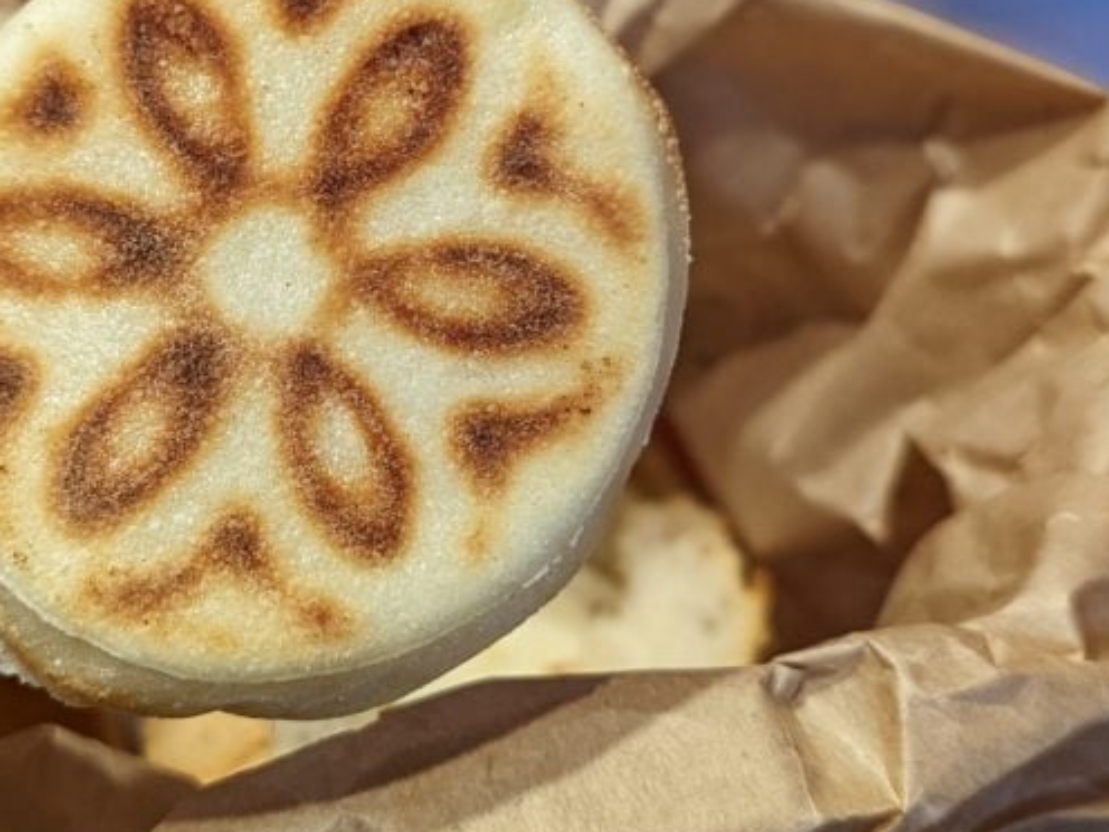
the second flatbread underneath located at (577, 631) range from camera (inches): 11
